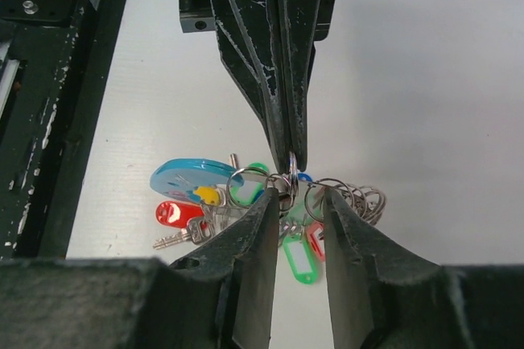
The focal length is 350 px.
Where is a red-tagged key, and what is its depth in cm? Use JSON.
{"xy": [175, 214], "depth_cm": 31.0}
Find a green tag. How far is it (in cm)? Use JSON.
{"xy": [295, 246], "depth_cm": 30.5}
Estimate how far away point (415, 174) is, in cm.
35.6
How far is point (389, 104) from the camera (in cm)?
38.2
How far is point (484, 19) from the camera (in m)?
0.439
